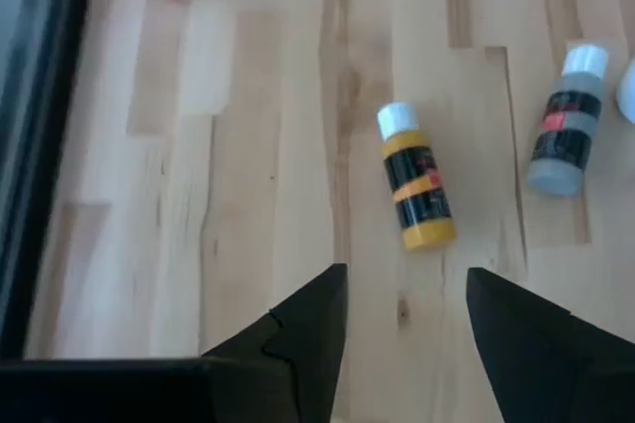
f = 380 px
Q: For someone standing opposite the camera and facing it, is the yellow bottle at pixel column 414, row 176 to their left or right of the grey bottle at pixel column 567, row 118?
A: Right
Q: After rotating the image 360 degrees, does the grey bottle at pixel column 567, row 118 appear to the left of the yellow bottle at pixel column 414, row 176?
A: No
